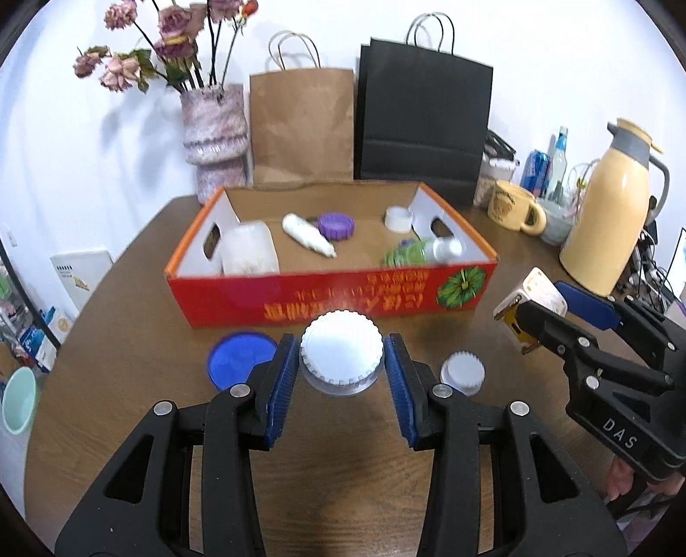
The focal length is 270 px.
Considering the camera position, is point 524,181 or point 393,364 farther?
point 524,181

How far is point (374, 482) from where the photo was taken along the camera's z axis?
14.6 centimetres

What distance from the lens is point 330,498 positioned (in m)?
0.135

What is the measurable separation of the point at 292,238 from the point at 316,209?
72mm

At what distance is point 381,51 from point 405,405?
49.7cm

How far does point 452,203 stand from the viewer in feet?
1.677

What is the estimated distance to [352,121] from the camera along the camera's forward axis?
0.444 m

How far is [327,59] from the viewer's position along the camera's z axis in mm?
402

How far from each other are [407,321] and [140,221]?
0.718 meters

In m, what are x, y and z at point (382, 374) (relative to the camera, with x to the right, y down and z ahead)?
(0.034, 0.083, 0.219)

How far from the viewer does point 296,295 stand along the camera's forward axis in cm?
22.8

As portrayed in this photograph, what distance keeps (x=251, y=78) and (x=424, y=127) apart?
0.347 m

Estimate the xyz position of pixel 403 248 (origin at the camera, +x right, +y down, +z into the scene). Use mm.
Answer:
(65, -32, 283)

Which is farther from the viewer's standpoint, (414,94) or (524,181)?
(524,181)

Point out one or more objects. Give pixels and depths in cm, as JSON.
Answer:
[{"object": "red box", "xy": [334, 296], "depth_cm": 23.6}]

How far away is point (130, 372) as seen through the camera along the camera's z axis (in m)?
0.189

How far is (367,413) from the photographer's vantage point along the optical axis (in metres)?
0.191

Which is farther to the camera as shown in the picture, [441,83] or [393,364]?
[441,83]
